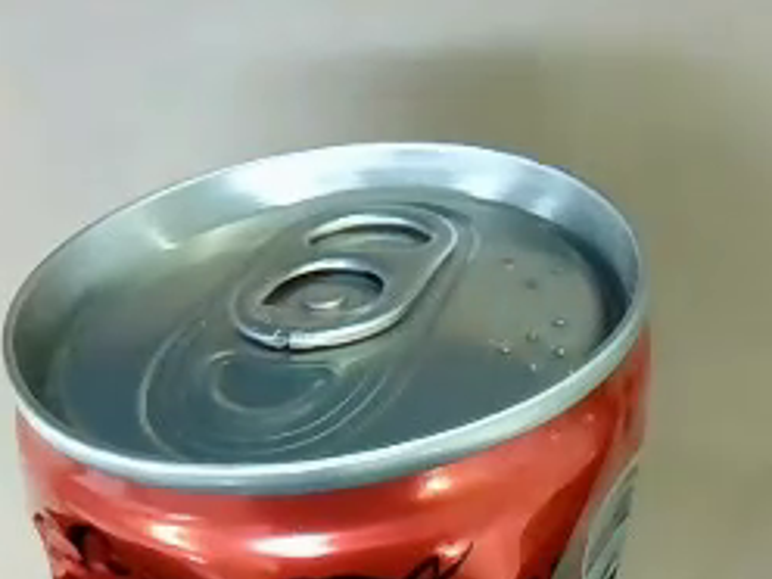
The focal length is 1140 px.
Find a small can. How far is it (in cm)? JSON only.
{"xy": [331, 384], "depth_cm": 9.7}
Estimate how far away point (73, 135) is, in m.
0.17
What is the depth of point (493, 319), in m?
0.10
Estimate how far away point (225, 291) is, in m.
0.11
